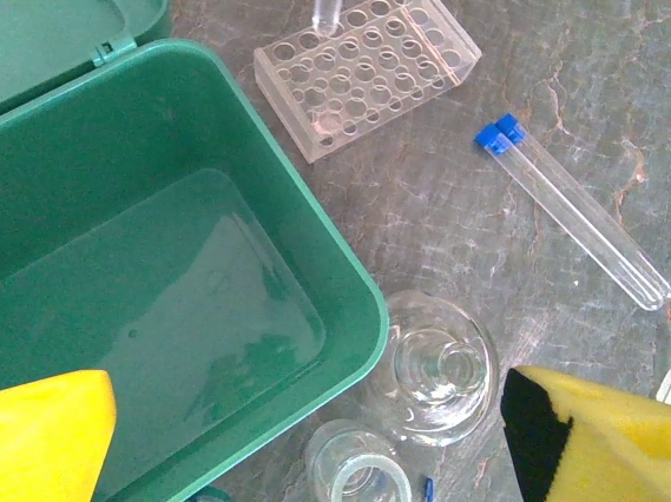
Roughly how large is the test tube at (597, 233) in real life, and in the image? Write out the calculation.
Actual size: about 15.9 cm
Edges: (491, 125), (665, 302)
Size in pixels = sqrt((665 - 491)^2 + (302 - 125)^2) = 248 px
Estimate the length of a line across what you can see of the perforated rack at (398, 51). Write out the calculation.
Actual size: about 13.4 cm
Edges: (276, 110), (451, 16)
Size in pixels = sqrt((451 - 276)^2 + (110 - 16)^2) = 199 px
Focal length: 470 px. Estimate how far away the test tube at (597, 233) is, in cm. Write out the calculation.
Depth = focal length * actual size / size in pixels = 470 * 15.9 / 248 = 30.1 cm
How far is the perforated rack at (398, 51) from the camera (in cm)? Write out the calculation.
Depth = focal length * actual size / size in pixels = 470 * 13.4 / 199 = 31.6 cm
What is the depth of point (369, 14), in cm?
31.9
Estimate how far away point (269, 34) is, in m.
0.343
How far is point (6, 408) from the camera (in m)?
0.074
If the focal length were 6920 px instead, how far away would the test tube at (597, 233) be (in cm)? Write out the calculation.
Depth = focal length * actual size / size in pixels = 6920 * 15.9 / 248 = 443.7 cm
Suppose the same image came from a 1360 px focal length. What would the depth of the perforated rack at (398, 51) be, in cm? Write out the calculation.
Depth = focal length * actual size / size in pixels = 1360 * 13.4 / 199 = 91.6 cm
